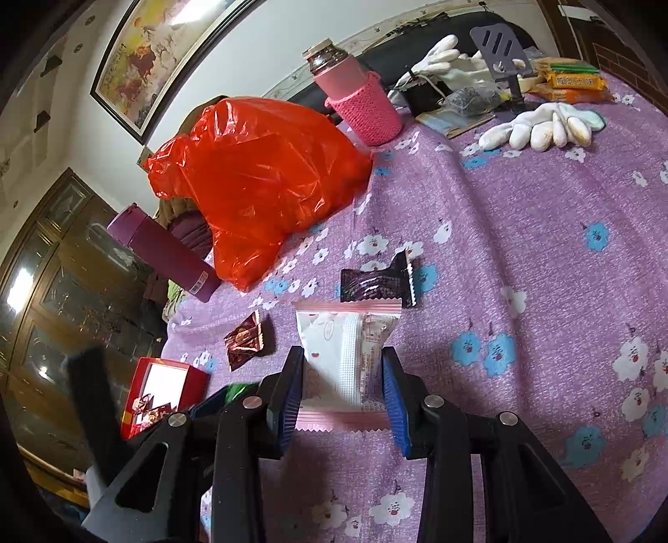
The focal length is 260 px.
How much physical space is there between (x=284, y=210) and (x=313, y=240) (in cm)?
5.1

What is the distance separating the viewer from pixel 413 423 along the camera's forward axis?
68mm

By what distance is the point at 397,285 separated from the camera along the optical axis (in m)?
0.17

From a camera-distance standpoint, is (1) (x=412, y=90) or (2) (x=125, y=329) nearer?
(1) (x=412, y=90)

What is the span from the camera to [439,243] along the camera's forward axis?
0.18 m

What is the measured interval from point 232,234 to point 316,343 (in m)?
0.22

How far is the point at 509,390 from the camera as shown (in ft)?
0.34

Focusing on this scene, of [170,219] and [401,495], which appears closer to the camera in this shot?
[401,495]

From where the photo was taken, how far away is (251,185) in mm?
270

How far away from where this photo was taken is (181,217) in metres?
0.71

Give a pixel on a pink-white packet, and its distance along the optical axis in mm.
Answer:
(346,355), 116 mm

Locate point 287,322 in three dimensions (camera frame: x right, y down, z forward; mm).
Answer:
(-50, 33, 237)

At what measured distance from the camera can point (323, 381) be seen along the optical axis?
0.369 ft

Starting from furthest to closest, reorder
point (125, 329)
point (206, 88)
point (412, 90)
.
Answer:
point (125, 329)
point (206, 88)
point (412, 90)

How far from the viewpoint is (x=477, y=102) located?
0.22 metres

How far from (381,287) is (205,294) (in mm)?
322

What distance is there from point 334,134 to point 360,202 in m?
0.09

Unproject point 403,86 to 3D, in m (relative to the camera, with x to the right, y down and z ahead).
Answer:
(0.098, -0.309, 0.297)
